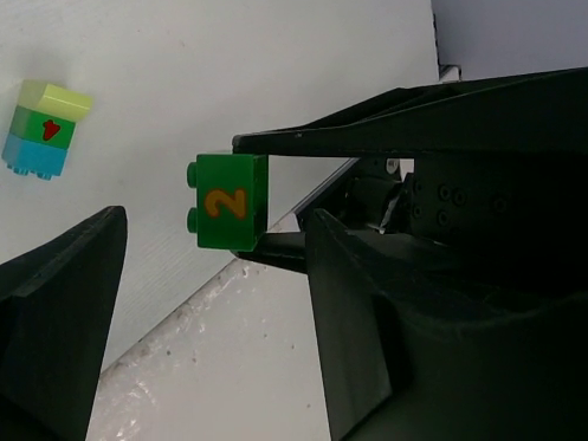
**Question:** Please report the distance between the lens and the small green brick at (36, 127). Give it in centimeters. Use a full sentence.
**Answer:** The small green brick at (36, 127) has a depth from the camera of 29.6 cm.

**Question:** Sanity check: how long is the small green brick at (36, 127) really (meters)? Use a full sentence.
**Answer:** A ruler laid along the small green brick at (36, 127) would read about 0.041 m.

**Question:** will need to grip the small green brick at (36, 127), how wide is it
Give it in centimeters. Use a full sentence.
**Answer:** Measured across, the small green brick at (36, 127) comes to 1.9 cm.

